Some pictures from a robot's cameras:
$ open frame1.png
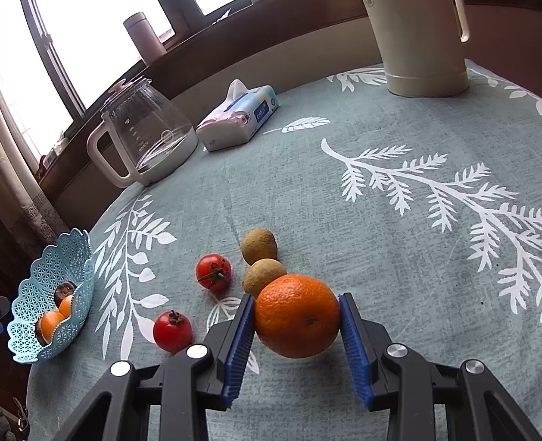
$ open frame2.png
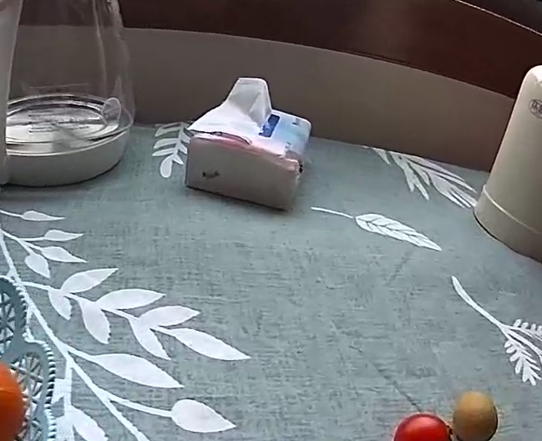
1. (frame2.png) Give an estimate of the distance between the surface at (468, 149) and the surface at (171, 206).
about 20.5 inches
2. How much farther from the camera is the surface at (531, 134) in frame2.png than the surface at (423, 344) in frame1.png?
14.0 inches
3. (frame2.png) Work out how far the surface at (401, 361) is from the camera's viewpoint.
about 11.4 inches
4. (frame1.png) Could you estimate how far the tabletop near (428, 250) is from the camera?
about 5.3 inches
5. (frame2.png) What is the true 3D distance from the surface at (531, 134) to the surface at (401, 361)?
about 11.8 inches
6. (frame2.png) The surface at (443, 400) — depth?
about 10.5 inches
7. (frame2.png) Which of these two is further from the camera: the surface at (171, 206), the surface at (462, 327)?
the surface at (171, 206)
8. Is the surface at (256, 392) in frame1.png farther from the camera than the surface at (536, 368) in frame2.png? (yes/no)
no
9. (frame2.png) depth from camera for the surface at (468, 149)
about 29.1 inches
